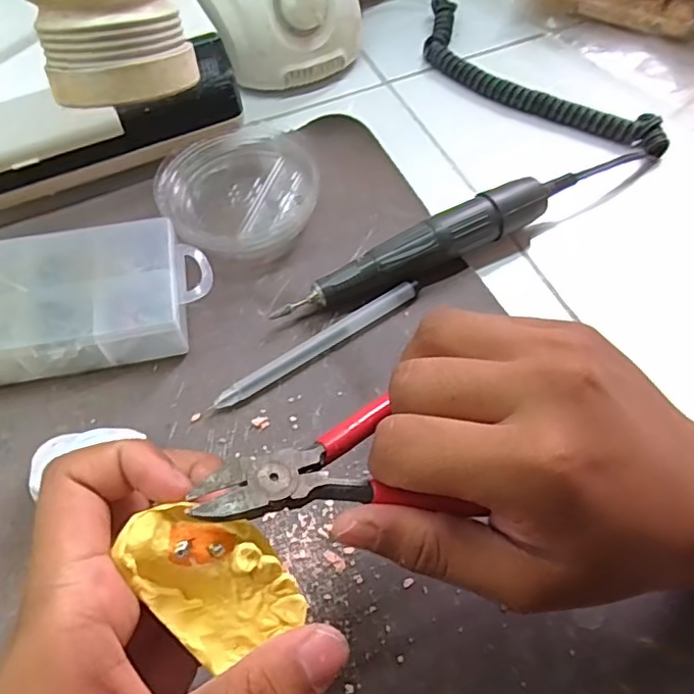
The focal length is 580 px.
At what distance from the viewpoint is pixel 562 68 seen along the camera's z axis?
0.44 metres

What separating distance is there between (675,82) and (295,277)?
31.3 centimetres

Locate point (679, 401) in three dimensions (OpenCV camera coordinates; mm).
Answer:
(353, 58, 615)

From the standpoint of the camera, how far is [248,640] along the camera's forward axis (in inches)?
6.90

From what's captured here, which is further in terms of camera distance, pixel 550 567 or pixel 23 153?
pixel 23 153

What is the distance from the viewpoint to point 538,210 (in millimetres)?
336

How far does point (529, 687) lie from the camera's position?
234mm

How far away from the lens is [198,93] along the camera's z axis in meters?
0.34

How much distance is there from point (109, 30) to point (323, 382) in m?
0.18

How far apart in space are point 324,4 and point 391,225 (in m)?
0.15

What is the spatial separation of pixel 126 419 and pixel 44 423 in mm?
41

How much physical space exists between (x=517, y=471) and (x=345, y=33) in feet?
1.15

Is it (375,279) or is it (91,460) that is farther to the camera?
(375,279)

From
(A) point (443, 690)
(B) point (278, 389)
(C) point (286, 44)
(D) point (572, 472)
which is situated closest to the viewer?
(D) point (572, 472)

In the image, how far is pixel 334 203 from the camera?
14.13 inches

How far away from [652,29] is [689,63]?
0.04m

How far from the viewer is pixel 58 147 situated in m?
0.32

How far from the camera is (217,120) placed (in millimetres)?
356

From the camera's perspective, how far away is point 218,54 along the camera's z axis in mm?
337

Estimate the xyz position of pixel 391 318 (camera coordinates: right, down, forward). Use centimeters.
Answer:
(2.4, -1.5, 32.0)

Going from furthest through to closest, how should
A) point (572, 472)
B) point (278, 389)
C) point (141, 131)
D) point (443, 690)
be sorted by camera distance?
point (141, 131) > point (278, 389) > point (443, 690) > point (572, 472)

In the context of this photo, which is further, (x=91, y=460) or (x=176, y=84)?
(x=176, y=84)

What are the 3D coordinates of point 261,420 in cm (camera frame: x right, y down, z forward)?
(-4.2, 3.7, 28.8)
